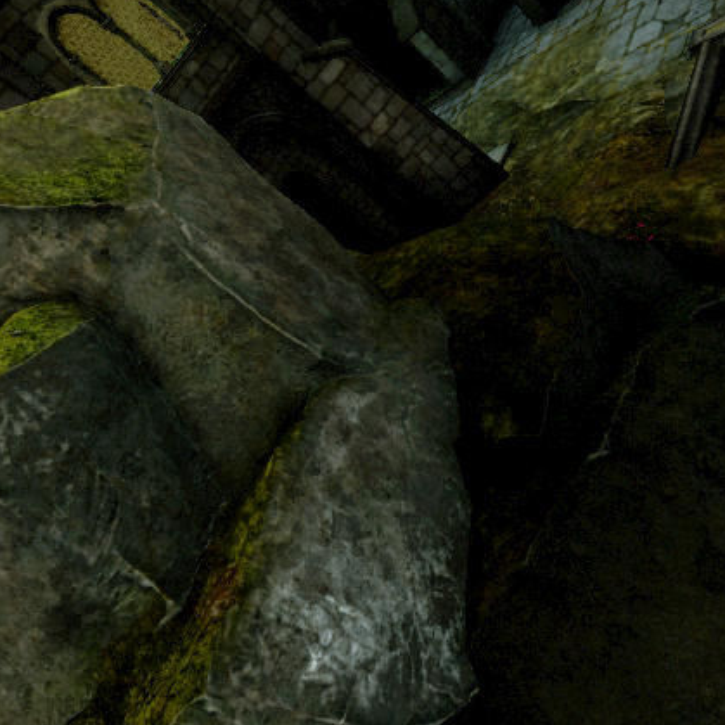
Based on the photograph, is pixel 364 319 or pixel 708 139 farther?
pixel 708 139

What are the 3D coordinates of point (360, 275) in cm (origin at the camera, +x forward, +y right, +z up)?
(456, -2, 74)

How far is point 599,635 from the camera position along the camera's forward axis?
300cm

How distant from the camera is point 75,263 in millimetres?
3015

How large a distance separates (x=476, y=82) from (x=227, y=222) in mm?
15894

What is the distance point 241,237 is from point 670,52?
10.4 meters

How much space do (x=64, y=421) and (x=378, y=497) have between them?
5.42 feet

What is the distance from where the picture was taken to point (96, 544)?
8.57 feet

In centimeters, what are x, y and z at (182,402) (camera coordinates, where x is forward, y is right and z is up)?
(319, -104, -21)

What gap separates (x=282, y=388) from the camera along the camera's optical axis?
328cm

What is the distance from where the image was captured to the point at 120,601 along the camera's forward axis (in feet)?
8.78

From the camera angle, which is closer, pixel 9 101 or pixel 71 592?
pixel 71 592

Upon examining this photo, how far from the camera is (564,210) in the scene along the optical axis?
9247 mm

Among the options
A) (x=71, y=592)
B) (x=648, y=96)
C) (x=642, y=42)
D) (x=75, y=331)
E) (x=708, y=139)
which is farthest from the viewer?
(x=642, y=42)

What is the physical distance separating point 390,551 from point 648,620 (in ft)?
4.45

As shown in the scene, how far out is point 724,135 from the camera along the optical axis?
841 centimetres

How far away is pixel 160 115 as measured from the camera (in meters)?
3.57

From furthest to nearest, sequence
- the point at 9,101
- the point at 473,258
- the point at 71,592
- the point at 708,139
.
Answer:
the point at 708,139
the point at 9,101
the point at 473,258
the point at 71,592

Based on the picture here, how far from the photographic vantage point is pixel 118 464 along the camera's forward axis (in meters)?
2.82

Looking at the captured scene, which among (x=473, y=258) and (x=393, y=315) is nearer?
(x=393, y=315)

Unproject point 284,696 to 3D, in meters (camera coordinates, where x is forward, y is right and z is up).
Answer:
(2.39, -0.32, -1.34)

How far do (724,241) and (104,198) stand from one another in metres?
7.53

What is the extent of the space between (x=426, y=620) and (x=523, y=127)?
12178 mm
